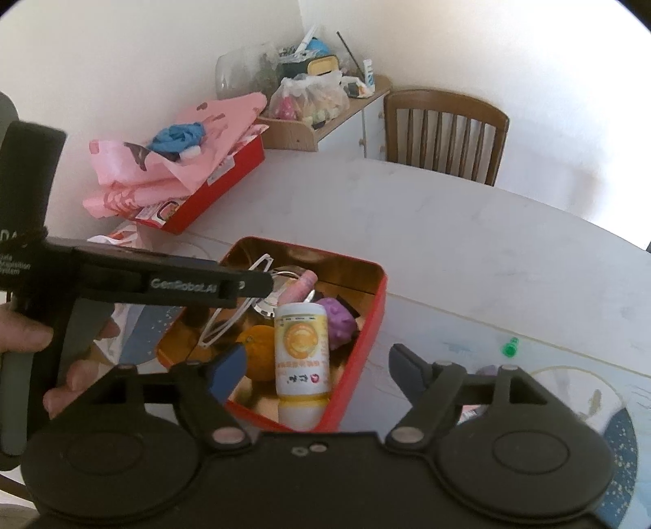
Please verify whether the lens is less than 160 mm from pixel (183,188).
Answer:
no
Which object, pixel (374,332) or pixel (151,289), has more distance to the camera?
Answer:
pixel (374,332)
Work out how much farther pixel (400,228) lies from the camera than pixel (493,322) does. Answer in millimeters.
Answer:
123
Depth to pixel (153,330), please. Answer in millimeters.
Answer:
361
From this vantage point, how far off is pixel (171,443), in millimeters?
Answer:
50
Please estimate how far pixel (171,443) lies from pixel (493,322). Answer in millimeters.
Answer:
347
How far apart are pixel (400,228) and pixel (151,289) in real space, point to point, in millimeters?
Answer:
376
